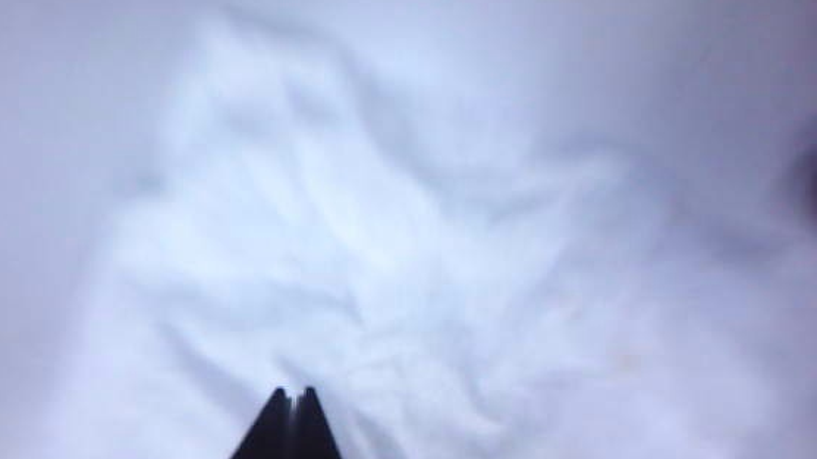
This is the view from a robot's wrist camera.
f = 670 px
How far laterally do the gripper fingers have to travel to be aligned with the stained wipe, in inches? Return JSON. Use signs: + is right. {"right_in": 2.0}
Question for the scene: gripper goes 2 inches ahead in its facing direction — is the stained wipe still beyond it? Return JSON. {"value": true}
